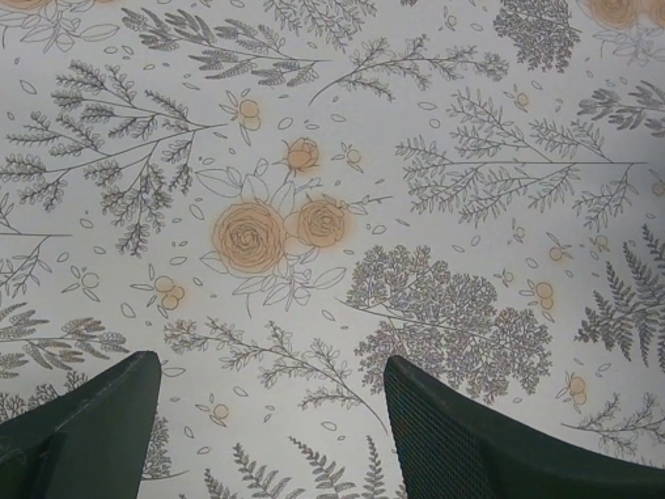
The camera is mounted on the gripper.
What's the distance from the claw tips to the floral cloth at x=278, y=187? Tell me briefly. About 15.4 centimeters.
